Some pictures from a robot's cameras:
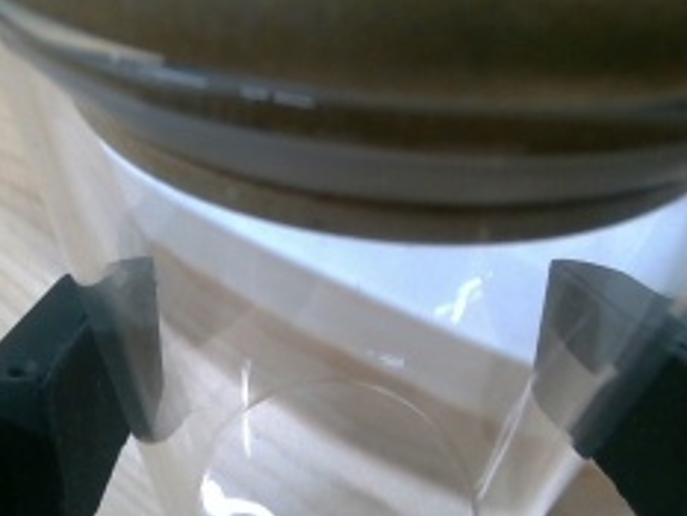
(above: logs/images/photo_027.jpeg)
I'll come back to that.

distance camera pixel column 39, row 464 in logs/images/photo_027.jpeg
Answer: 0.066 m
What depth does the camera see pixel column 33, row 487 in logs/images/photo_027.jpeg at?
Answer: 0.067 m
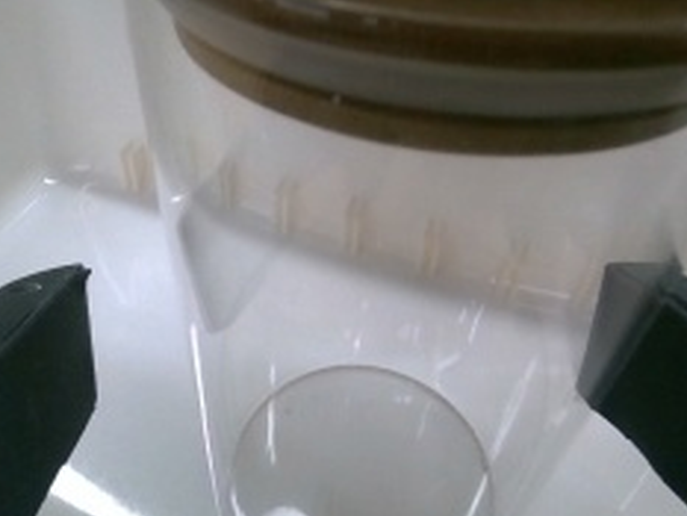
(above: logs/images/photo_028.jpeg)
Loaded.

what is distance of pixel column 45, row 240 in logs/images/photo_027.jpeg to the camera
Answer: 0.229 m
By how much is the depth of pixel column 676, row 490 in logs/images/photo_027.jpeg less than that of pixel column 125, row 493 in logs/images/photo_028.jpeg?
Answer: 0.066 m
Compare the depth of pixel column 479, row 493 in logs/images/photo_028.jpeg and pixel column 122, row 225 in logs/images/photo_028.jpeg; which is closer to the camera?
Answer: pixel column 479, row 493 in logs/images/photo_028.jpeg
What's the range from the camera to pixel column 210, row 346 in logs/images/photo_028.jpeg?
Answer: 0.170 m
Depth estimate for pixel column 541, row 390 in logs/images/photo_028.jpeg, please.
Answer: 0.167 m
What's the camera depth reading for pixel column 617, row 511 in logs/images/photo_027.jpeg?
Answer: 0.177 m
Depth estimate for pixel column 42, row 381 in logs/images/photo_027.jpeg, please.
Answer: 0.065 m
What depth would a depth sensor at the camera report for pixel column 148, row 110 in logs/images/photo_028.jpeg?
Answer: 0.196 m
